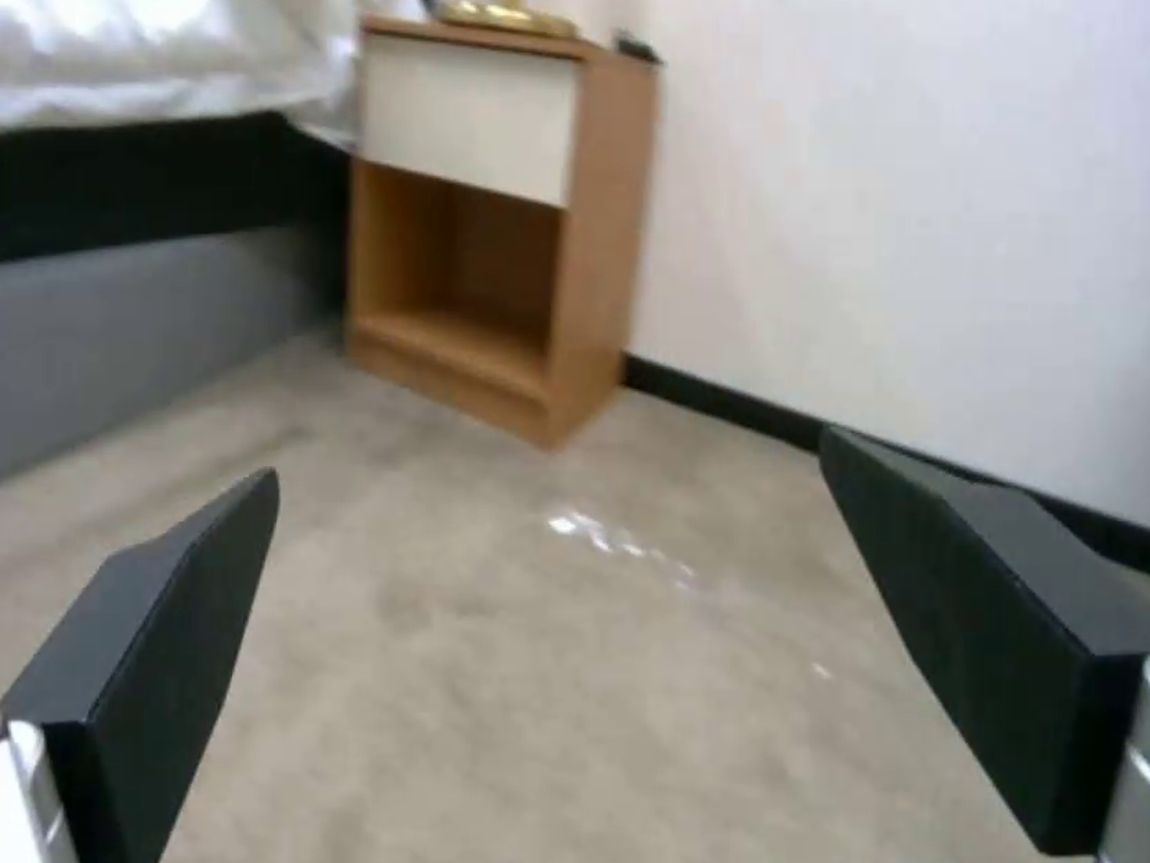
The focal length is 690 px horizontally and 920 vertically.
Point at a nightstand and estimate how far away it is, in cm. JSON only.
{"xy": [498, 220], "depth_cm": 132.2}
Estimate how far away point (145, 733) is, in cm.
8.3
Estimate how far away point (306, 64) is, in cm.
95.7
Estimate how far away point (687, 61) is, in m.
1.131
